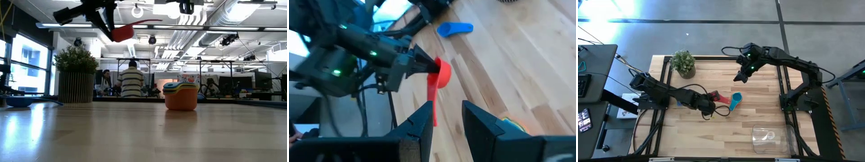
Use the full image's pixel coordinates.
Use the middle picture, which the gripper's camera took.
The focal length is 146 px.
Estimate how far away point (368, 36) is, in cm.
25.3
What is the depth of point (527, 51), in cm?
37.9
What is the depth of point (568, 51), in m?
0.33
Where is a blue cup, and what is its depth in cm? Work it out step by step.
Pixel: (455, 29)
Edges: (436, 30), (473, 30)
Size in pixels = 473 - 436 = 37 px
Physical size ≈ 13.8 cm
Depth = focal length · physical size / size in pixels = 146 · 13.8 / 37 = 54.5 cm
